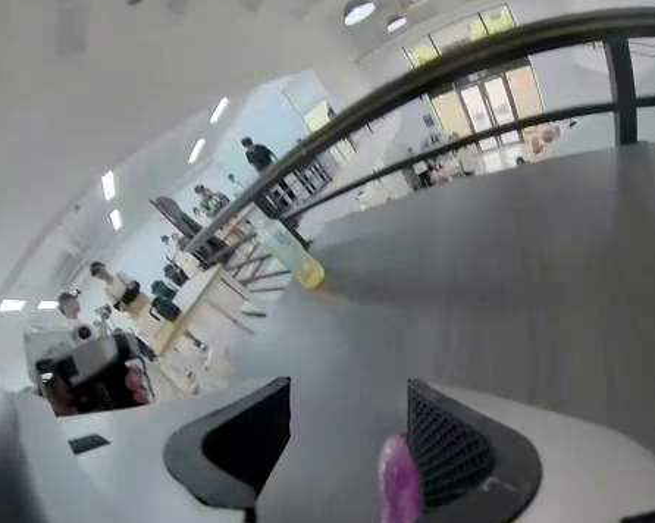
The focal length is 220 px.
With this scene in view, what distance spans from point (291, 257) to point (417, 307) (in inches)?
11.34

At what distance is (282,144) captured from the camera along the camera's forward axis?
525.3 cm

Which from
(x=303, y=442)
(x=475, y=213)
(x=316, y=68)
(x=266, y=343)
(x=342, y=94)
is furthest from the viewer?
(x=342, y=94)

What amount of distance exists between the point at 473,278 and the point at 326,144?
0.621 m

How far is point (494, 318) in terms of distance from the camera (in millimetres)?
223

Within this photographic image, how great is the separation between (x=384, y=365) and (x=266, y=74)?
4451 millimetres

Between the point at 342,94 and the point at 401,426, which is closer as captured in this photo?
the point at 401,426

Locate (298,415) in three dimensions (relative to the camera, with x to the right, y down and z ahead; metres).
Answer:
(-0.050, 0.241, 0.306)

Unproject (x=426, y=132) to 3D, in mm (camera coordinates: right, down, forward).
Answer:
(3033, -4105, 6068)

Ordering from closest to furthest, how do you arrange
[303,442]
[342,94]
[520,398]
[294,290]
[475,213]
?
[520,398], [303,442], [475,213], [294,290], [342,94]

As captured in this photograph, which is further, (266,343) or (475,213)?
(266,343)

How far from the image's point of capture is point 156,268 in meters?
5.346

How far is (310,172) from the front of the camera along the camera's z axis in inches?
171.97

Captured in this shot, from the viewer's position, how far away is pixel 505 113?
4673mm

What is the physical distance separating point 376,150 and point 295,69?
93.58 inches

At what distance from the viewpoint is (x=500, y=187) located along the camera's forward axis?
0.356m

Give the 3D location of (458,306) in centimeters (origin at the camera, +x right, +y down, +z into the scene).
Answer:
(17.9, 6.0, 26.8)

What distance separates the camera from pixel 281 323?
1.699 ft

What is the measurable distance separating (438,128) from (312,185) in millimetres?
4833

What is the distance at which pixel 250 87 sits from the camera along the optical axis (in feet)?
9.515

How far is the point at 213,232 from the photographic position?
1.570m

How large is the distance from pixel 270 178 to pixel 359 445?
0.938m

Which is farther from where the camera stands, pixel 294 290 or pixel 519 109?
pixel 519 109
